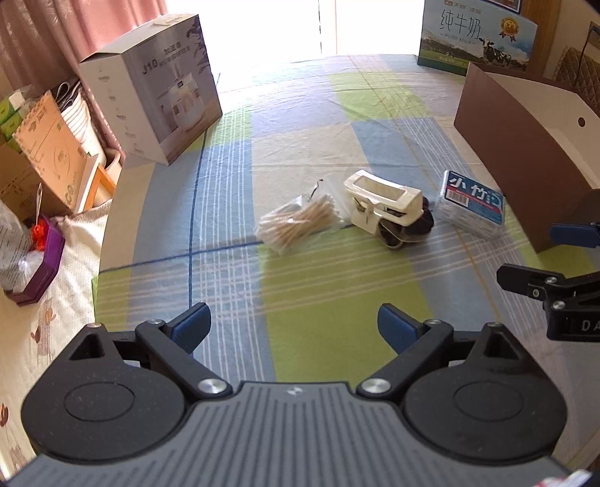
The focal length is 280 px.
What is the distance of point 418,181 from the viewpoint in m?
0.314

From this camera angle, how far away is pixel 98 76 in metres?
0.251

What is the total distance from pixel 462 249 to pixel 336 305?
0.497 feet

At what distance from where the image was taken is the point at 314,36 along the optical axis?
1339mm

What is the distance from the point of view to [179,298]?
0.841ft

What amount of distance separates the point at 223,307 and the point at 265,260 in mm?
62

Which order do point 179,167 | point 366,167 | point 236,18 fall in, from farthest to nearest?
1. point 236,18
2. point 179,167
3. point 366,167

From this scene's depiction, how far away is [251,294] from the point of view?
0.255m

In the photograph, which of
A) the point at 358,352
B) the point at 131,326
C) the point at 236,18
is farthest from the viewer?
the point at 236,18

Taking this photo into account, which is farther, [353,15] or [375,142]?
[353,15]

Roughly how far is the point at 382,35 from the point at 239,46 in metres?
0.889

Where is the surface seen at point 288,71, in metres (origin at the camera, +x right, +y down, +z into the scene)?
(-0.012, -0.338, 0.495)

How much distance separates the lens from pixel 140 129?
31.3 centimetres

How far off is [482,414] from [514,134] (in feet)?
1.124

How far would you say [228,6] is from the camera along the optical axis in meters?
1.075

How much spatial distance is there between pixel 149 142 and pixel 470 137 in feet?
1.518

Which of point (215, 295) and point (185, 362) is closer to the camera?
point (185, 362)

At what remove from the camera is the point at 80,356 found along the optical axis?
6.6 cm

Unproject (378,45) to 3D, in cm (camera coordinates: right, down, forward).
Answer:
(53.7, -123.0, 141.3)

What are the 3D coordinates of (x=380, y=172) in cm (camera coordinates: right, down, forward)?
(10.5, -8.1, 32.5)

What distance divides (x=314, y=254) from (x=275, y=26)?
1568 millimetres

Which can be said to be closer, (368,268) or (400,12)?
(368,268)

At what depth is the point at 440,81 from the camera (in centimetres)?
46.1
